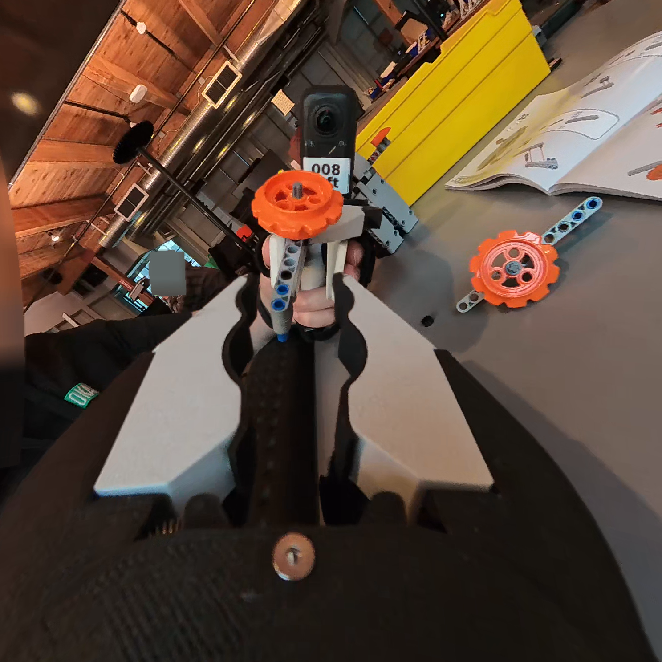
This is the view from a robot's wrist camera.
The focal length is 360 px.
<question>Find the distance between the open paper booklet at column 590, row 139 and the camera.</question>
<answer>approximately 243 mm</answer>
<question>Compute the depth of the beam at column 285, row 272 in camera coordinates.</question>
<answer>approximately 154 mm</answer>
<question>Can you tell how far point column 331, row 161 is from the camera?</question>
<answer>approximately 289 mm</answer>
